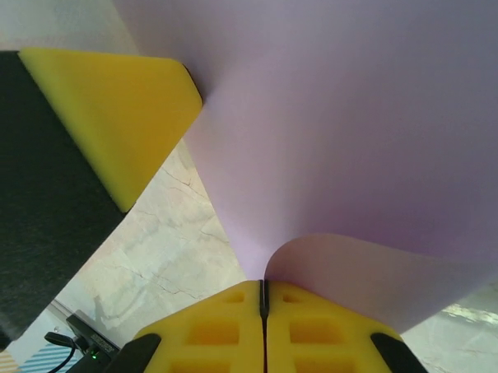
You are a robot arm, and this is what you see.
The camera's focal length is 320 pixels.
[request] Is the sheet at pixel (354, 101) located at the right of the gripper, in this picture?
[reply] Yes
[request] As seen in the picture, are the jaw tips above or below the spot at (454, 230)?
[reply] Below
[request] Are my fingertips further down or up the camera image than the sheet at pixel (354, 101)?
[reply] Down
